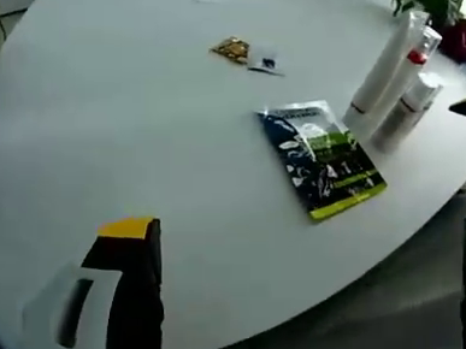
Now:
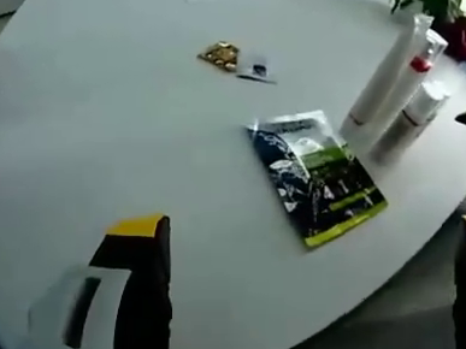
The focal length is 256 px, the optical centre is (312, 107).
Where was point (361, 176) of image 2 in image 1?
[363, 159]
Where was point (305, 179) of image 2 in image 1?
[311, 159]
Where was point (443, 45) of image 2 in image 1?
[438, 39]
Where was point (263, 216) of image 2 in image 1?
[269, 192]
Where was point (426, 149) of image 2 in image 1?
[424, 137]
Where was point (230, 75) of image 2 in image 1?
[241, 67]
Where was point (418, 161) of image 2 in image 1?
[416, 148]
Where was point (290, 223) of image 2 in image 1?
[296, 198]
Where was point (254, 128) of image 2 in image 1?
[264, 112]
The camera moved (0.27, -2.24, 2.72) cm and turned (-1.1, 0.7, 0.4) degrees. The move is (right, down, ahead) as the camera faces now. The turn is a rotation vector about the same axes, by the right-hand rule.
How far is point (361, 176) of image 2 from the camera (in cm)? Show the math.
Match in image 1: (363, 159)
Lens distortion: small
With the camera's turn undone = (363, 159) rotated by (1.1, -0.7, -0.4) degrees = (360, 153)
Parallax in y = 153 - 176 = -23 px
Pixels from centre = 153 - 107 = 46 px
Depth = (focal length * move down - pixels from centre * move ahead) / parallax = (256 * (-2.24) - 46 * 2.72) / (-23) = (-573.44 - 125.12) / (-23) = -698.56 / (-23) = 30.4 cm
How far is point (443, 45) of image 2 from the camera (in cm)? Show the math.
Match in image 1: (438, 39)
Lens distortion: too large to triangulate
Depth by eye: about 29.1 cm
